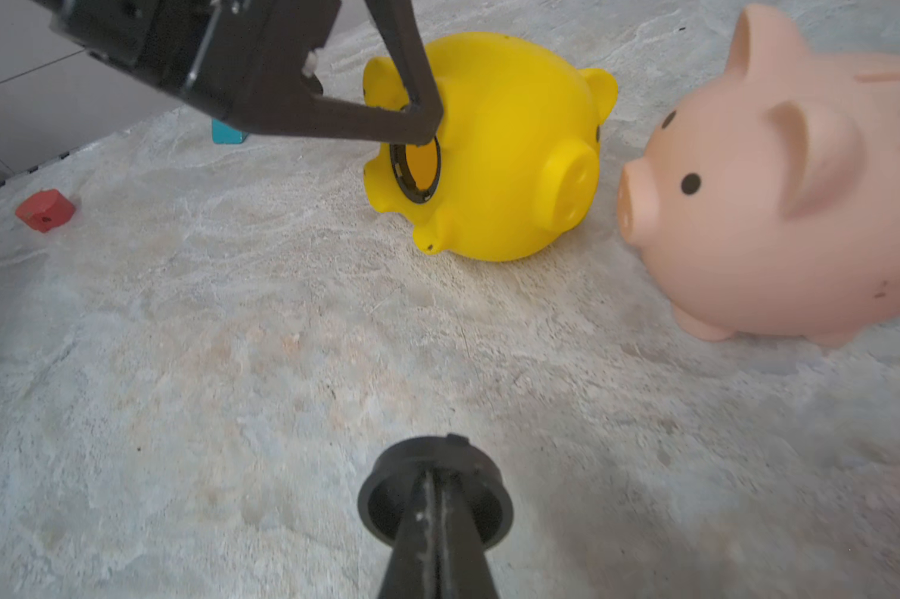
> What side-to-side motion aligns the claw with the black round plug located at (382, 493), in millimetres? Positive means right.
-13
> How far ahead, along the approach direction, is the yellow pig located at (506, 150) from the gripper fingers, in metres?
0.109
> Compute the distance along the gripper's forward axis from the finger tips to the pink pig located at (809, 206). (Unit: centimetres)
5.7
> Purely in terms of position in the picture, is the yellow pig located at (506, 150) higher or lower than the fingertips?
higher
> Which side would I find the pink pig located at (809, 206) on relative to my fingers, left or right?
right
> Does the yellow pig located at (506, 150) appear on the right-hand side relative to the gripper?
yes
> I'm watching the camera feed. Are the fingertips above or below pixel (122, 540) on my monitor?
above
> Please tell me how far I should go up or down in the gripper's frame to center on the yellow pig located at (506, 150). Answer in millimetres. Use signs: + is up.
52
